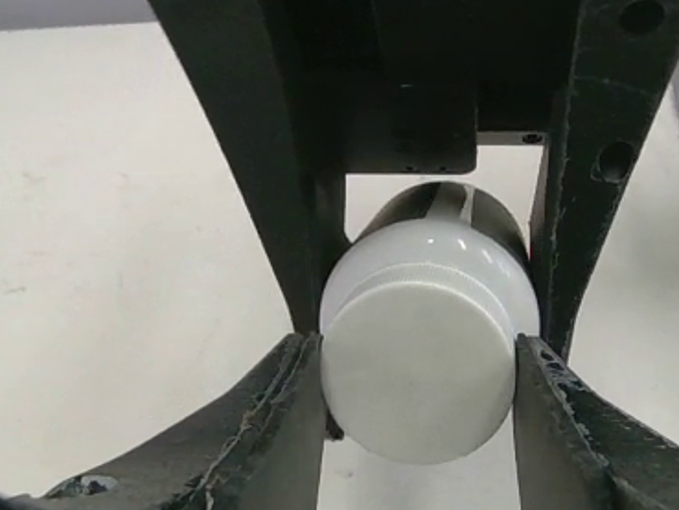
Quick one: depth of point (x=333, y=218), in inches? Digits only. 7.4
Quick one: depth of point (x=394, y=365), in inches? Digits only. 5.5
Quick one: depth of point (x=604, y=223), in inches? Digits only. 6.1
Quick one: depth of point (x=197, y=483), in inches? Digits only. 3.0
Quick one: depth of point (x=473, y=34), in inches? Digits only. 5.9
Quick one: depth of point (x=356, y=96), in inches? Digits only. 7.1
